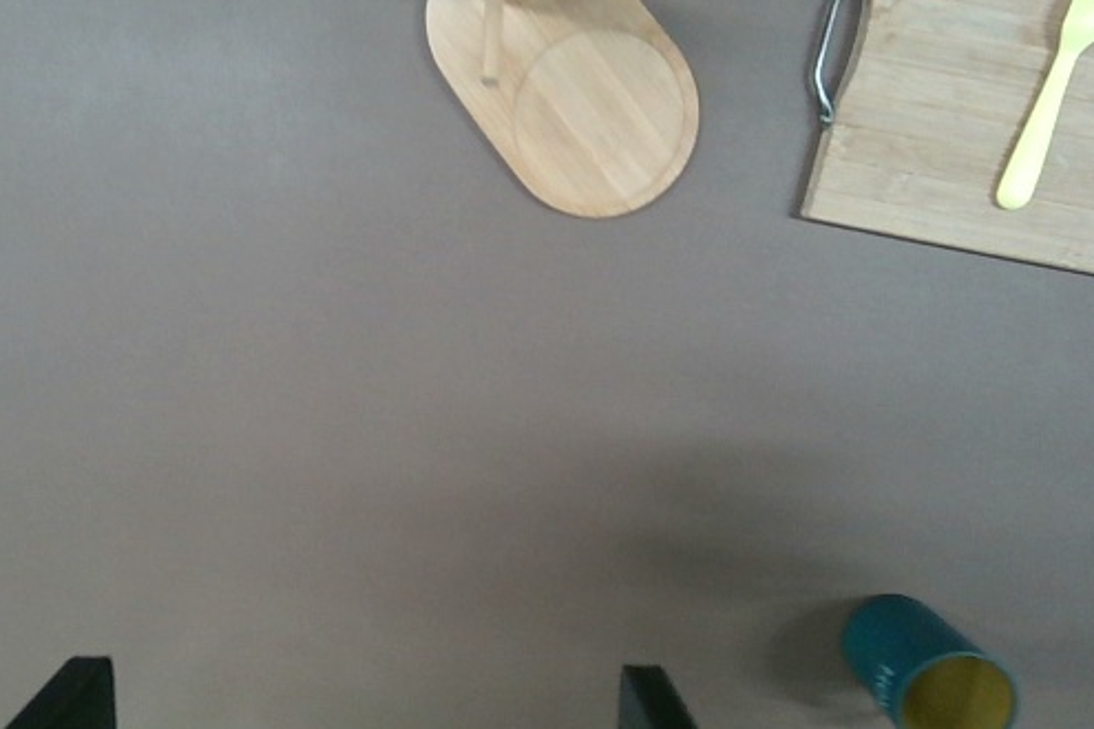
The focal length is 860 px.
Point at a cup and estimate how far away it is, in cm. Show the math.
Position in the image: (949, 696)
Opposite edges: (891, 719), (962, 634)
Span in the image = √((962 - 891)² + (719 - 634)²) = 111 px
Real span ≈ 7.7 cm
Depth = focal length · real span / span in the image = 860 · 7.7 / 111 = 59.7 cm
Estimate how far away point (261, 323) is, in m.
0.644
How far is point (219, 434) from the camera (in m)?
0.665
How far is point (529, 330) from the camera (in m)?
0.636
